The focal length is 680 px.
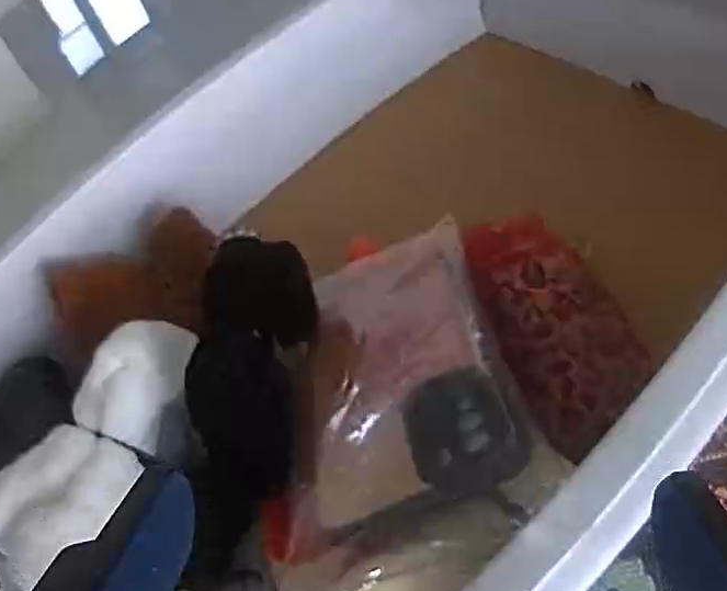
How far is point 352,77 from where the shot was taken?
0.429 metres

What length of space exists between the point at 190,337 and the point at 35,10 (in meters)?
2.854

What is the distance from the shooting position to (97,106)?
1761 mm

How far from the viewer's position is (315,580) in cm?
19.8

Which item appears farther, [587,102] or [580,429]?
[587,102]

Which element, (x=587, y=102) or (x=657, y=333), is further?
(x=587, y=102)

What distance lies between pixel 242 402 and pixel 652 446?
14.8cm

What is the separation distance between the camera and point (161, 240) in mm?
355

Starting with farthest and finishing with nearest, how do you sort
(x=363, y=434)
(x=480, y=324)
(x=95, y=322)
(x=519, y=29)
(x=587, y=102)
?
(x=519, y=29) > (x=587, y=102) > (x=95, y=322) > (x=480, y=324) > (x=363, y=434)

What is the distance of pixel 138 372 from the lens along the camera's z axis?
0.901 ft

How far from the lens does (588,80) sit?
1.363ft

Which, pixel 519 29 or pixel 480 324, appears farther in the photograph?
pixel 519 29

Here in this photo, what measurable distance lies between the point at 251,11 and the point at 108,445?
5.924ft

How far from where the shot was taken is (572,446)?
0.781ft

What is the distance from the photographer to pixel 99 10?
221.4 centimetres

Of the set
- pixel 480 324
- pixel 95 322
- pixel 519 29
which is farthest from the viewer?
pixel 519 29

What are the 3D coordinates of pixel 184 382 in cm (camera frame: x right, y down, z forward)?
(-7.3, 3.5, 26.9)

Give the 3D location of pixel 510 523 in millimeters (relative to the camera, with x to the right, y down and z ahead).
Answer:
(42, 67, 188)

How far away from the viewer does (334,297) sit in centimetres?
30.4

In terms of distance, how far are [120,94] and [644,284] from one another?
1.750 meters

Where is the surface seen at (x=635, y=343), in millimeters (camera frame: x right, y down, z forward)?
(111, 20, 263)

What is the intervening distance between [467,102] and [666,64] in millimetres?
133

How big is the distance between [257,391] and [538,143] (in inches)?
9.45
